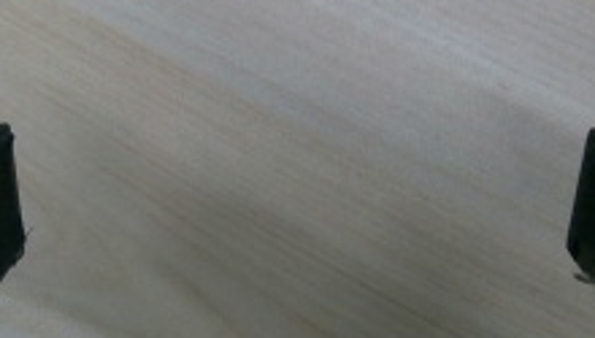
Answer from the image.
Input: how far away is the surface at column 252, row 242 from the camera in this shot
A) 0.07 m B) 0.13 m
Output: B
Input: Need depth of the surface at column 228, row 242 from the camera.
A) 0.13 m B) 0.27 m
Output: A
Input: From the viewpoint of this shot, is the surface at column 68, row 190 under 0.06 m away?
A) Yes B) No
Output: B
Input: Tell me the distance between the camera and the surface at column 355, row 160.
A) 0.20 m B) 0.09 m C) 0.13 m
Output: C
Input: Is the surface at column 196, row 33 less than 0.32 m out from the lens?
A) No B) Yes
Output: B
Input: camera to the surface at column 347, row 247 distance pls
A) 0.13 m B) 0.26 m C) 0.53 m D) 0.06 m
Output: A
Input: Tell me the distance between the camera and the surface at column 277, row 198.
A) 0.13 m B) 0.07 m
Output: A
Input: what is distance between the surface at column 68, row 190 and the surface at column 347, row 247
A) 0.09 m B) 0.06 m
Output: B
